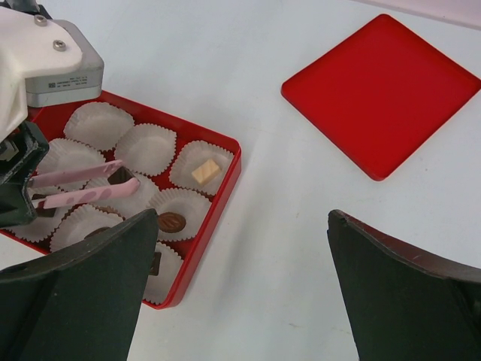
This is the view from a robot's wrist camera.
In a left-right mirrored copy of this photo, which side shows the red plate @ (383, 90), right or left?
left

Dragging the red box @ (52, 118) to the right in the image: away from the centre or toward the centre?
toward the centre

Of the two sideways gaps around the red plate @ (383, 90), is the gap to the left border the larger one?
yes

